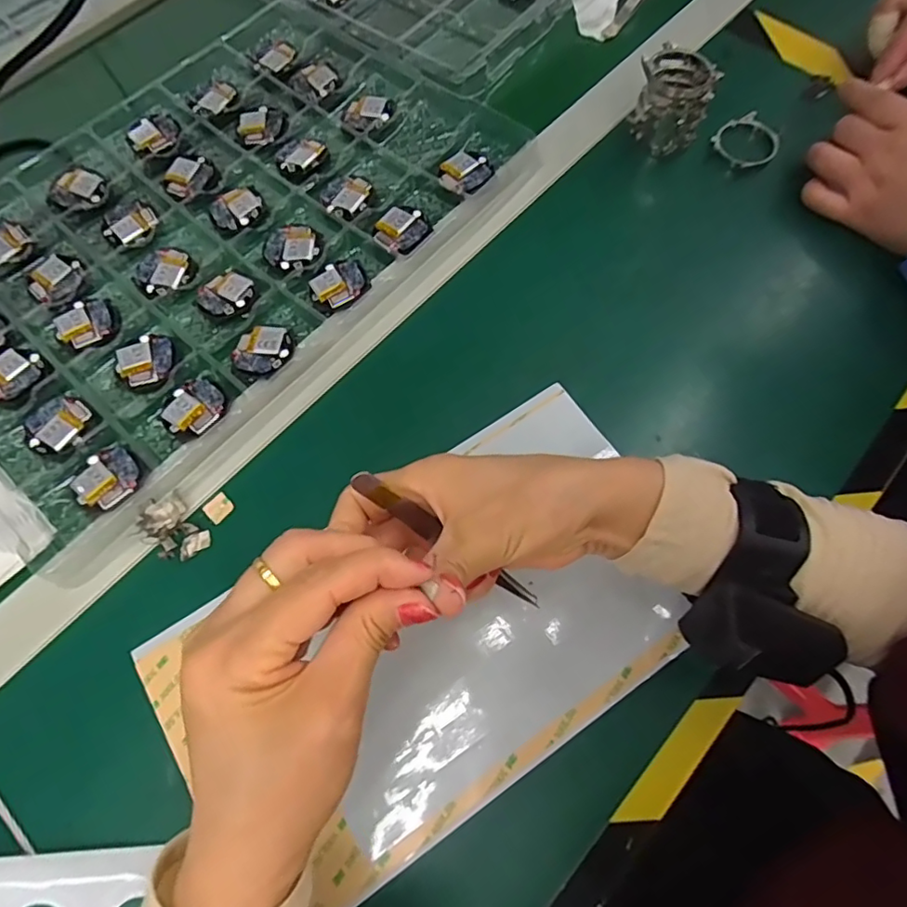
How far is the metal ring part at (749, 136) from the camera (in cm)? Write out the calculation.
Opposite edges: (726, 122), (767, 164)
True size ≈ 4.5 cm
Apparent size = sqrt((767 - 726)^2 + (164 - 122)^2) = 59 px
Focal length ≈ 570 px
Depth = focal length * true size / apparent size = 570 * 4.5 / 59 = 43.5 cm
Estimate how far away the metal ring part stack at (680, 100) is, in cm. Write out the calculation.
Opposite edges: (698, 53), (653, 157)
True size ≈ 8.5 cm
Apparent size = sqrt((698 - 653)^2 + (157 - 53)^2) = 113 px
Depth = focal length * true size / apparent size = 570 * 8.5 / 113 = 42.9 cm
